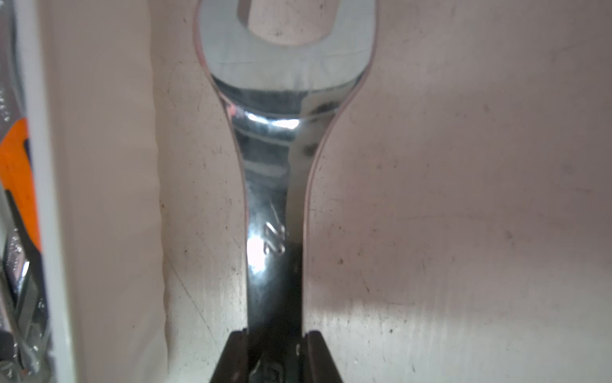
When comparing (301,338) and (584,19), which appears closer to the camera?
(301,338)

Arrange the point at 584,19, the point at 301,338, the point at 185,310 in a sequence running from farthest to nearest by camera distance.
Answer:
the point at 185,310 > the point at 584,19 > the point at 301,338

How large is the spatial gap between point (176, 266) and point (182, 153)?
5.3 cm

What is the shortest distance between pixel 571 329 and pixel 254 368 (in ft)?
0.432

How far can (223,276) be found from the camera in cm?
12.8

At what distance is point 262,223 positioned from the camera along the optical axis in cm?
7.6

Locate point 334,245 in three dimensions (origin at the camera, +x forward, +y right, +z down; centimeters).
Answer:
(12.3, 1.2, 2.3)

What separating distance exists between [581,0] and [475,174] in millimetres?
65

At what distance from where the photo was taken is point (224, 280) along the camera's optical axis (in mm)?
128

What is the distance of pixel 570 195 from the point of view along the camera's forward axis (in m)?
0.114

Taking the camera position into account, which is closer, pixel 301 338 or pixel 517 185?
pixel 301 338

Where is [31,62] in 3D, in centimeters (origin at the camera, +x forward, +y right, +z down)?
(5.7, -6.4, -2.8)

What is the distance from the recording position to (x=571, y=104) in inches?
4.33

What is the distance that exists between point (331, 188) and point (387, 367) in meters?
0.083

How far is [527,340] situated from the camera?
0.122m

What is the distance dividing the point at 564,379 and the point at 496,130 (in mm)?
103

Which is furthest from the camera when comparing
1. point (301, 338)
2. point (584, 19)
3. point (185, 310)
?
point (185, 310)

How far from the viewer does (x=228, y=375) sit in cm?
6.9

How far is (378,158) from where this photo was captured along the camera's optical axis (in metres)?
0.116

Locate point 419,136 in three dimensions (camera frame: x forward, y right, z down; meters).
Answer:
(0.115, 0.046, -0.021)

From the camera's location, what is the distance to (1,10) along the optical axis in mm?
114

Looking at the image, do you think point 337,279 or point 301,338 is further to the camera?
point 337,279

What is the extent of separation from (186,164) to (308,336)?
0.087 metres
